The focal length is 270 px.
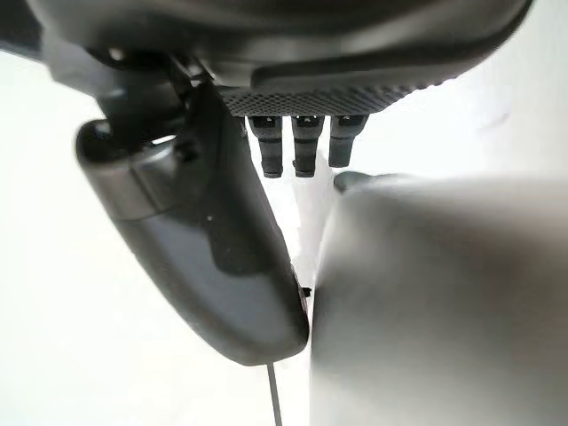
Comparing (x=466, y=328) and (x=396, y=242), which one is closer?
(x=466, y=328)

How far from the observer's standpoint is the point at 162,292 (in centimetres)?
7.0

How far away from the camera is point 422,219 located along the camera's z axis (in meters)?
0.076

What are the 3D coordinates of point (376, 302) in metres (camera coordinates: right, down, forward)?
(0.026, 0.021, 0.072)

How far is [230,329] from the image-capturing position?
0.077 meters

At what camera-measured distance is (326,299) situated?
0.096m

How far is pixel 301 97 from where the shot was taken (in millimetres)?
69

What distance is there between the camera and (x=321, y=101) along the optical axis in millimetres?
73

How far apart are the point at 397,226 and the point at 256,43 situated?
6.2cm

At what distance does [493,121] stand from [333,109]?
2.227 ft

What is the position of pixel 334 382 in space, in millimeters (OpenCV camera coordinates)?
(16, 47, 80)

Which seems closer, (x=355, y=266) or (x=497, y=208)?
(x=497, y=208)

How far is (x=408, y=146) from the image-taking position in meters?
0.603

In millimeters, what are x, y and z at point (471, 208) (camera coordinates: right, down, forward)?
(47, -4, 66)

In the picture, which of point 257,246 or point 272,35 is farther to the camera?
point 257,246

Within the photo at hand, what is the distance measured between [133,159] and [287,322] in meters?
0.063

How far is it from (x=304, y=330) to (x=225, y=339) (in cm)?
2.8

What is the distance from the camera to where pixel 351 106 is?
0.078 metres

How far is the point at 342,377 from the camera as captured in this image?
7.7cm

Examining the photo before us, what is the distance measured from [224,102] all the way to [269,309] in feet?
0.184
